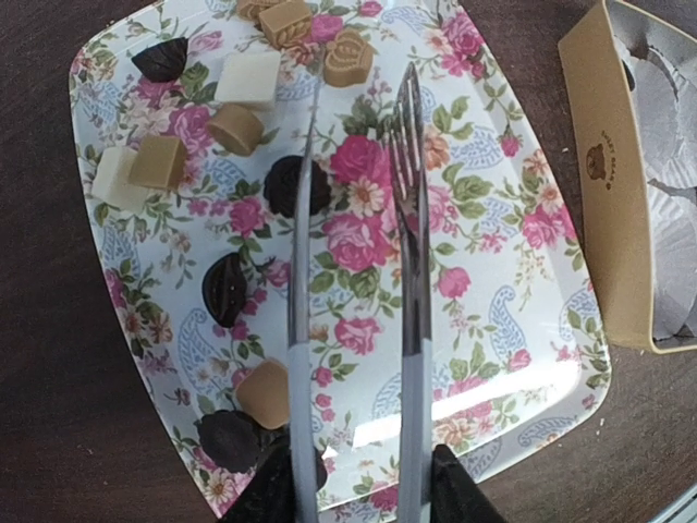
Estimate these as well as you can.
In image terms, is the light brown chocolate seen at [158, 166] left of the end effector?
yes
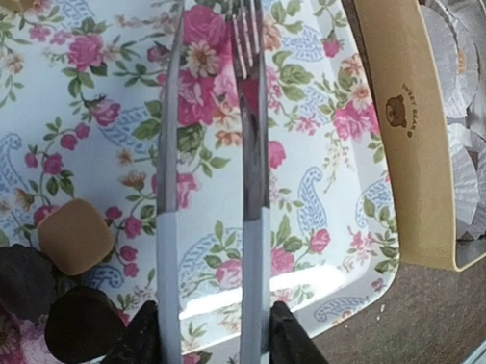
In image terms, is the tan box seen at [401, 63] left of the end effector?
no
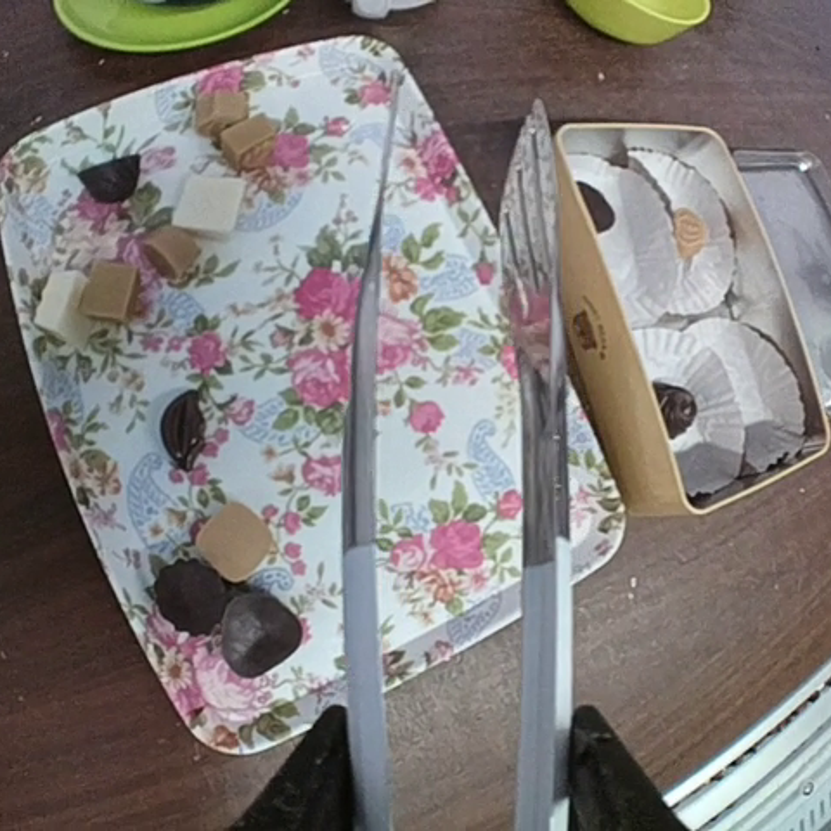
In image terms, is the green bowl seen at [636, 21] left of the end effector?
no
